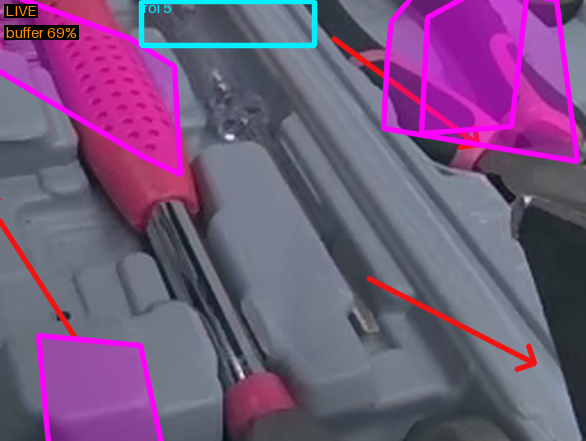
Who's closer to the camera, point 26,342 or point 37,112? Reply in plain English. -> Of point 26,342 and point 37,112, the camera is closer to point 26,342.
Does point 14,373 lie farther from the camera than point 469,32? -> nope
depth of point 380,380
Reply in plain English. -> From the lens, point 380,380 is about 167 mm away.
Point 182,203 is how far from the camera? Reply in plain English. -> From the viewpoint of this photo, point 182,203 is 188 mm away.
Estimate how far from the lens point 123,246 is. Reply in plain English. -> The camera sees point 123,246 at a depth of 184 mm.
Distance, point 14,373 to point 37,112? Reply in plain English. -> Between point 14,373 and point 37,112, the distance is 67 mm.
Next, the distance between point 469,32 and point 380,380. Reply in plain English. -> distance from point 469,32 to point 380,380 is roughly 123 mm
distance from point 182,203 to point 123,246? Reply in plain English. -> The Euclidean distance from point 182,203 to point 123,246 measures 15 mm.
